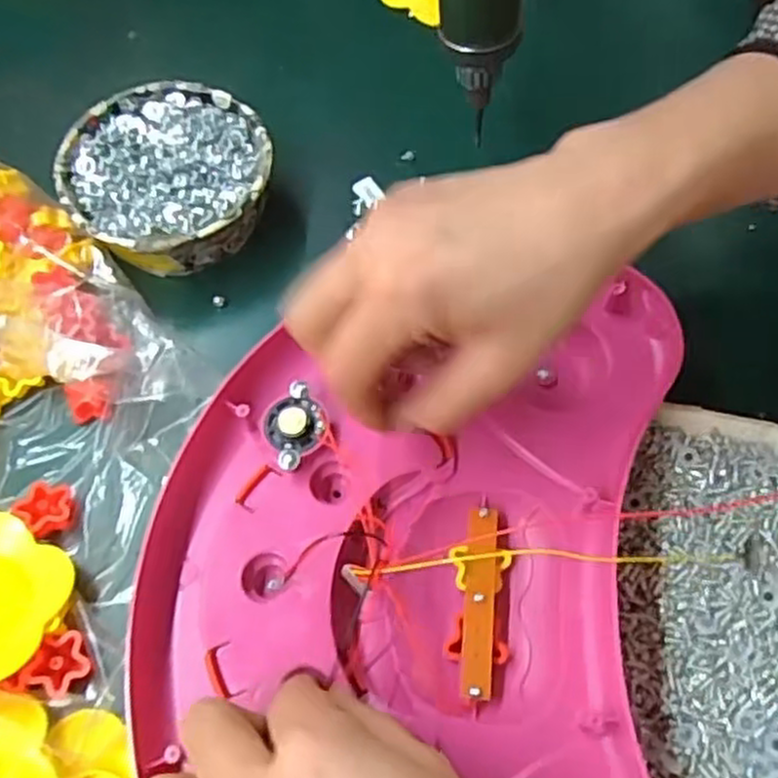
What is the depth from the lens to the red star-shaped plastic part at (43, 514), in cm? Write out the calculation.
Edge pixels: (28, 529), (71, 488)
True size parallel to the image plane ~ 2.9 cm
Size in the image = sqrt((71 - 28)**2 + (529 - 488)**2) = 59 px
Focal length ~ 760 px
Depth = focal length * true size / size in the image = 760 * 2.9 / 59 = 37.4 cm
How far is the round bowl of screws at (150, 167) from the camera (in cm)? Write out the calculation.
Edge pixels: (52, 175), (271, 175)
True size parallel to the image plane ~ 12.7 cm
Size in the image = 271 - 52 = 219 px
Depth = focal length * true size / size in the image = 760 * 12.7 / 219 = 44.1 cm
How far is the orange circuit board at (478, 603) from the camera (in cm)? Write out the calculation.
Edge pixels: (487, 508), (473, 700)
True size parallel to the image plane ~ 8.2 cm
Size in the image = sqrt((487 - 473)**2 + (700 - 508)**2) = 193 px
Depth = focal length * true size / size in the image = 760 * 8.2 / 193 = 32.3 cm
